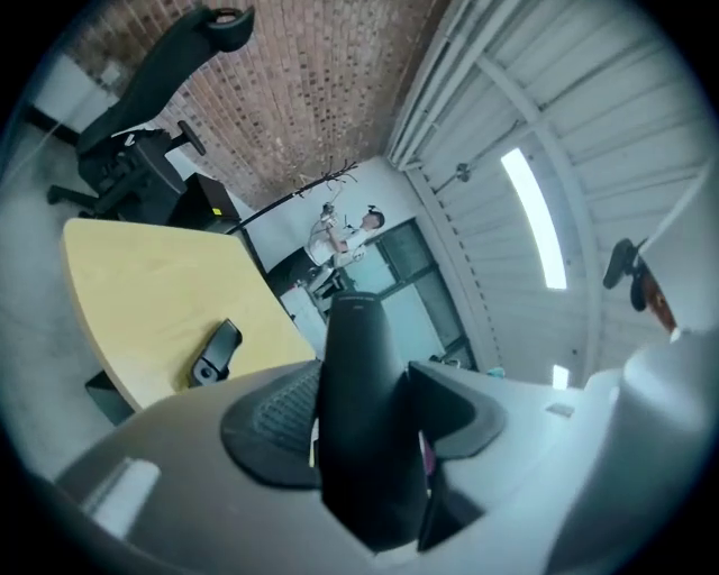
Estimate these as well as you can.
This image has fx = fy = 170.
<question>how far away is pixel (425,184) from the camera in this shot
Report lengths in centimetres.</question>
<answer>Roughly 243.6 centimetres from the viewpoint.</answer>
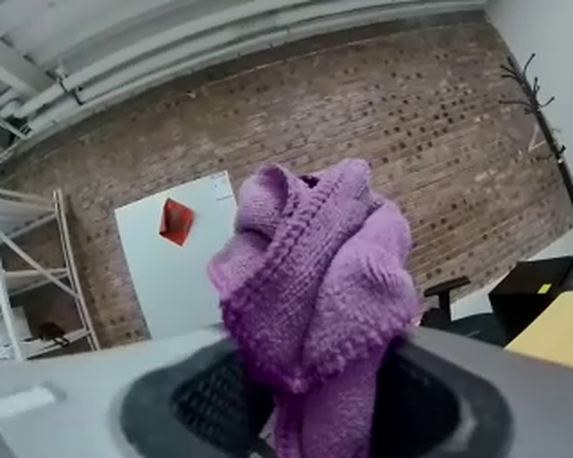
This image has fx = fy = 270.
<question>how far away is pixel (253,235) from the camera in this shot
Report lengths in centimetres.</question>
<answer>Roughly 9.4 centimetres from the viewpoint.</answer>
